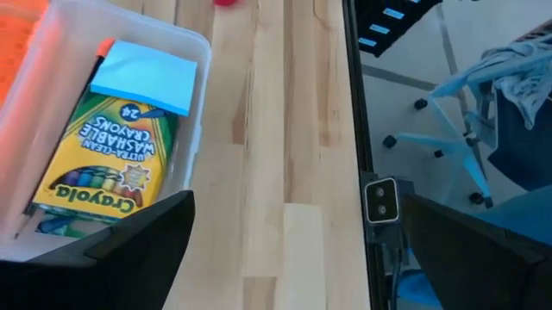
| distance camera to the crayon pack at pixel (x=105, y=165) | 20.9 cm |
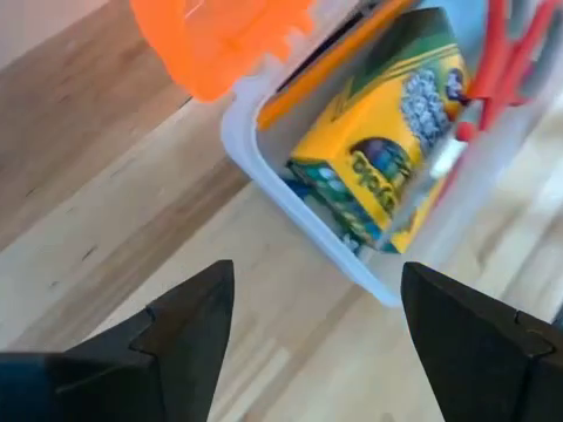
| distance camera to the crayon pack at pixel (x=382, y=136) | 17.3 cm |
